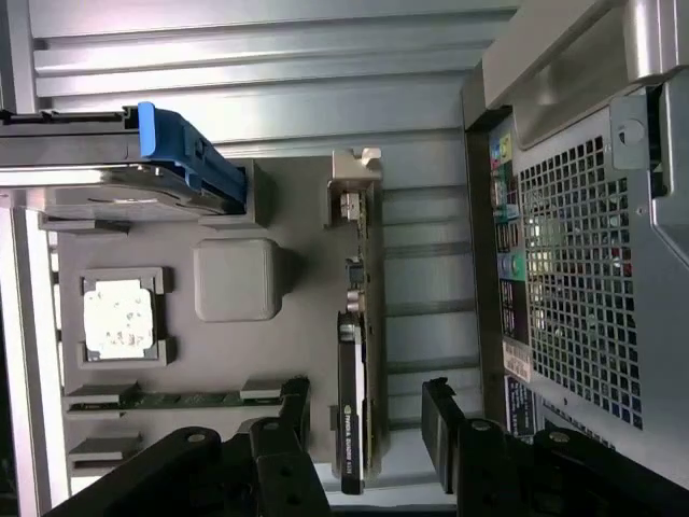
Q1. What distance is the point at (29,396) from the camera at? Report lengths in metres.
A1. That's 0.289 metres.

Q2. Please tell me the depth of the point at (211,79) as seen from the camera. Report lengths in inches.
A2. The point at (211,79) sits about 11.3 inches away.

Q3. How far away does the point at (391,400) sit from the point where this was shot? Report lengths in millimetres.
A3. 292 millimetres.

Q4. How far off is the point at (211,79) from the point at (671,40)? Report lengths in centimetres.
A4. Roughly 25.5 centimetres.

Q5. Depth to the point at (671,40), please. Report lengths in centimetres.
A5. Roughly 12.8 centimetres from the viewpoint.

